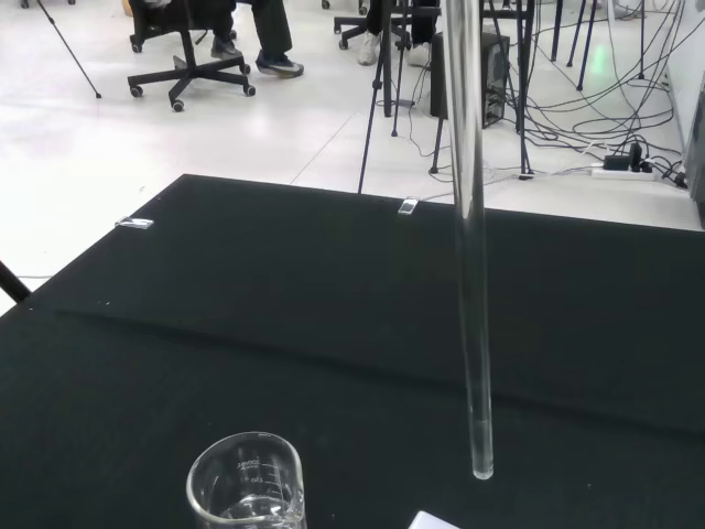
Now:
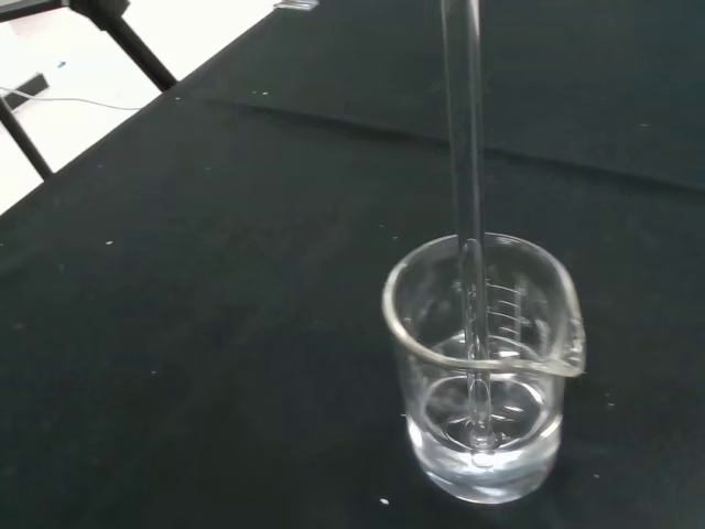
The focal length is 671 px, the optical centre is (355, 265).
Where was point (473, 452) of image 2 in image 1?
out of view
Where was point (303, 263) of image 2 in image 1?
[136, 450]
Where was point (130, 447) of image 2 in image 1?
out of view
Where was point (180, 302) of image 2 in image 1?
[35, 490]
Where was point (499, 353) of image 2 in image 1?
[270, 508]
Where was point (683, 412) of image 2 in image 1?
out of view
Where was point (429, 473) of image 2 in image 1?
out of view
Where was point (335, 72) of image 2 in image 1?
[166, 284]
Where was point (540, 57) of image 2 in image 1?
[320, 272]
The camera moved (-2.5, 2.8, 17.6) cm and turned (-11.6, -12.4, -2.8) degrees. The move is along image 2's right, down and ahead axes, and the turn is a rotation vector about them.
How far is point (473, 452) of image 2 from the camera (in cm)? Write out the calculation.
Same point in image 1: out of view, so can't triangulate
Estimated depth ≈ 26.4 cm
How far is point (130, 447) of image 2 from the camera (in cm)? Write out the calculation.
Same point in image 1: out of view, so can't triangulate
Estimated depth ≈ 33.2 cm
